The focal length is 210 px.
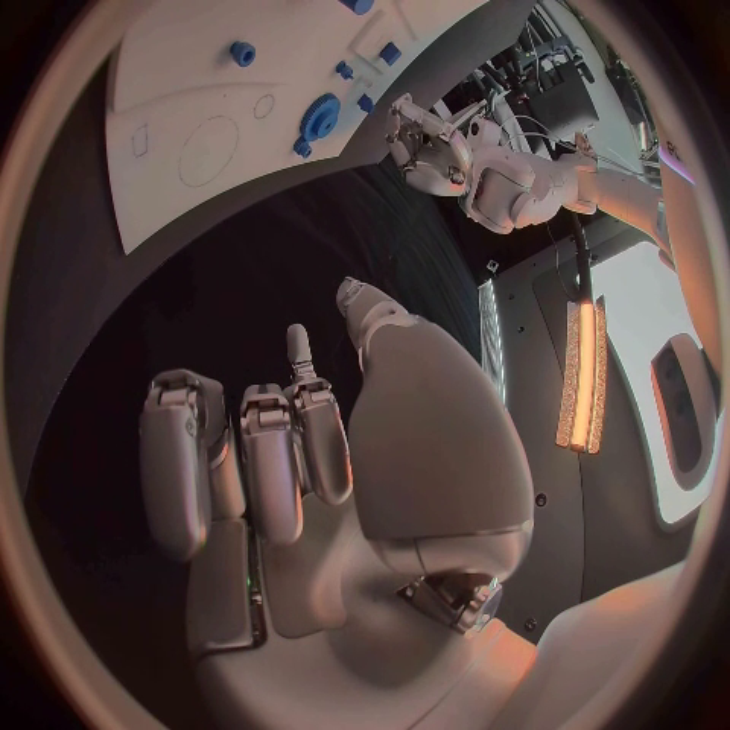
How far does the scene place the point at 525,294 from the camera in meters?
1.941

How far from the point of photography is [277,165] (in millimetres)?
224

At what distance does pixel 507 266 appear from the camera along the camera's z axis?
96.78 inches

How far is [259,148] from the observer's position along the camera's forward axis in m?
0.168

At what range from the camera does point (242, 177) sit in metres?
0.185

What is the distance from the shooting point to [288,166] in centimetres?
24.7

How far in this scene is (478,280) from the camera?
9.107ft

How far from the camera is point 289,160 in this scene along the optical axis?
237 mm

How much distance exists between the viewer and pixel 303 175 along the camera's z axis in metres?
0.334
